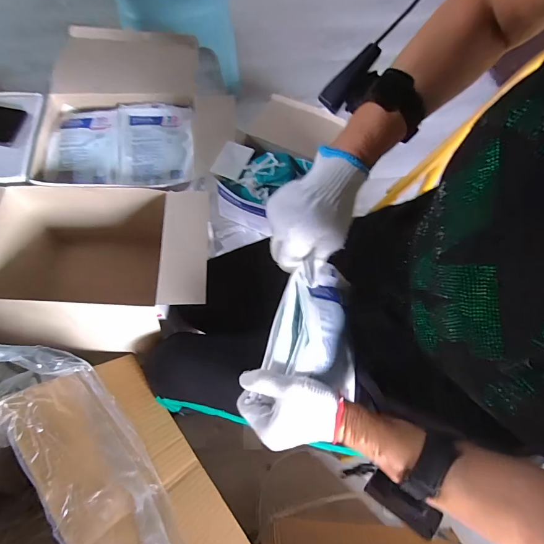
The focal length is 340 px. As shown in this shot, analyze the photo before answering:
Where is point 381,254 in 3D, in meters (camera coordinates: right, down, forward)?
(0.146, -0.021, 0.486)

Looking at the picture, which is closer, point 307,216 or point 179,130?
point 307,216

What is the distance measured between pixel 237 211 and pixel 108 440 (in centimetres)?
85.9

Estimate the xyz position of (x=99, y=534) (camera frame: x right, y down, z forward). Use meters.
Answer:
(-0.185, 0.283, 0.335)

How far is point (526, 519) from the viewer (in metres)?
0.268

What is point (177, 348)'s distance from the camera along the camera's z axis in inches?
20.37

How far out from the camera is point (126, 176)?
1.930ft

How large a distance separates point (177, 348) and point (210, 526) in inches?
9.80

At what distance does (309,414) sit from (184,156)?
0.481 m

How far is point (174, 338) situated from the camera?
52.8cm

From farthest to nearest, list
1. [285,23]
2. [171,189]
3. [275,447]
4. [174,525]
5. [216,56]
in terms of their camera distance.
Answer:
[285,23] → [216,56] → [171,189] → [174,525] → [275,447]

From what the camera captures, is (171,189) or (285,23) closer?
(171,189)

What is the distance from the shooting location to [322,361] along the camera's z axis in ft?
1.249

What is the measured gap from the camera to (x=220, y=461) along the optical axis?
86.1 cm

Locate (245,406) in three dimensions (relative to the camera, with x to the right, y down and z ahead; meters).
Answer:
(-0.029, 0.146, 0.361)

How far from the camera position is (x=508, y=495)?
281 mm

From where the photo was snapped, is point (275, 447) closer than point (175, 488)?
Yes

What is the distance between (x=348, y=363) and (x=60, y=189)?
51.4cm

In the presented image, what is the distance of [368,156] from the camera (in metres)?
0.386

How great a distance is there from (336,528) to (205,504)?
30.5 centimetres

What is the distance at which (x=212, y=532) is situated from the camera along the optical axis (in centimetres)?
43.4

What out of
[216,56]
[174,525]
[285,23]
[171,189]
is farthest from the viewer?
[285,23]

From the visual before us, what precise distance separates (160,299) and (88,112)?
41.1cm
